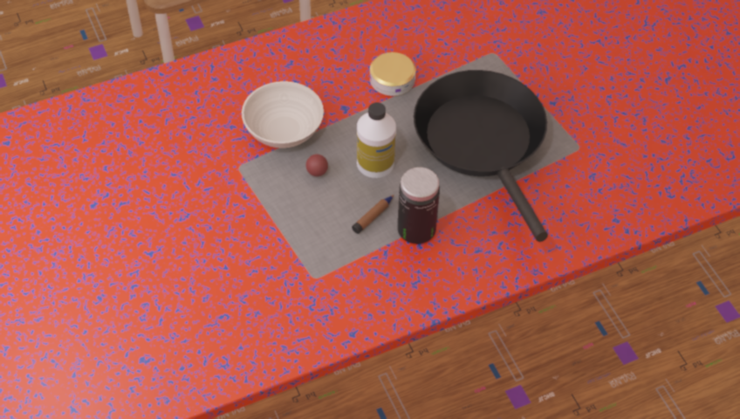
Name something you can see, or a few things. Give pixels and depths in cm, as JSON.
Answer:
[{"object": "pan", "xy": [483, 129], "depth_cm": 219.8}, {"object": "marker", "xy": [372, 215], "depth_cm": 206.5}]

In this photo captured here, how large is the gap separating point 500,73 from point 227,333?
27.94 inches

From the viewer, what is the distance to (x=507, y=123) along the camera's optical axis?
2208mm

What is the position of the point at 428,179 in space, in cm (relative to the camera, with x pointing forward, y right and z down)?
(196.0, 9.6, -4.9)

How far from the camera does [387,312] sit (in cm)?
197.0

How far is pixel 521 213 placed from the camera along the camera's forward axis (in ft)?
6.639

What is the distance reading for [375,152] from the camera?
2077 millimetres

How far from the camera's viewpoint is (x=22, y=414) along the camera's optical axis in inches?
73.00

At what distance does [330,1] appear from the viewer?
3606 mm

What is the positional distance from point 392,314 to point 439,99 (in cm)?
46.3

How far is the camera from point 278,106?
87.24 inches

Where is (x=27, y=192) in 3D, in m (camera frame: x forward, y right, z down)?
(2.108, -0.598, -0.030)

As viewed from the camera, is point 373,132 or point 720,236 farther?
point 720,236

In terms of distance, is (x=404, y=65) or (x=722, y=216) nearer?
(x=722, y=216)

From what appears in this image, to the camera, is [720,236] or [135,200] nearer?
[135,200]

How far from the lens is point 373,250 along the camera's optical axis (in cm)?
204.3

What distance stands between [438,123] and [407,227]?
27.6 cm

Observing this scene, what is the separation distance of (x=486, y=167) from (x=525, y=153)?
0.255ft
